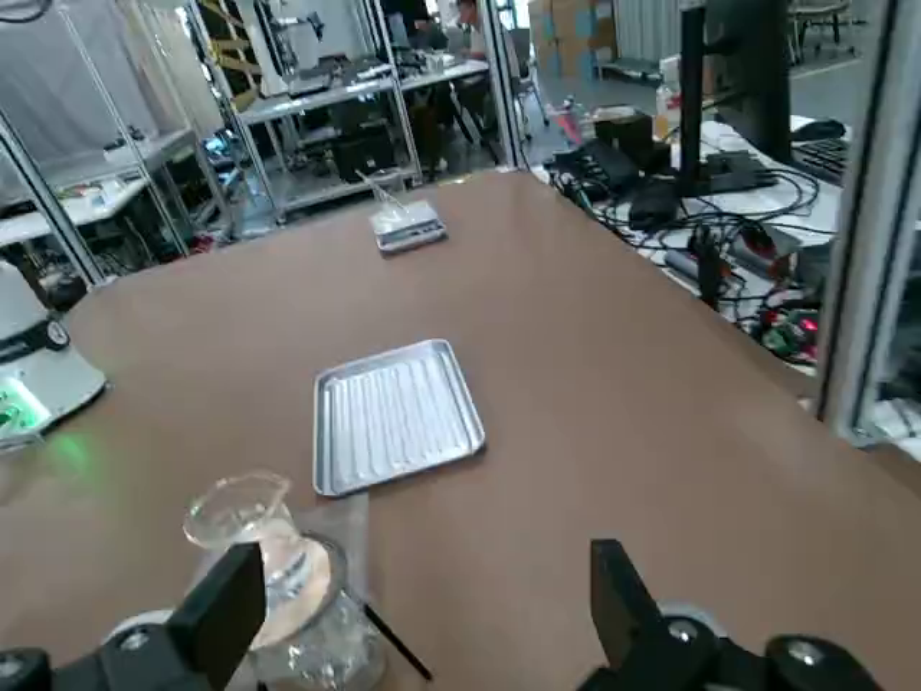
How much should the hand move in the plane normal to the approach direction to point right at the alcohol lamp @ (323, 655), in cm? 9.3 cm to the left, 19.4 cm down
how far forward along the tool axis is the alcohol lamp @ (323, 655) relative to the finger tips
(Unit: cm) 22.2 cm
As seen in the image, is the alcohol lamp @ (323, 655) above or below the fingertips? below
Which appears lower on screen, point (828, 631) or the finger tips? point (828, 631)
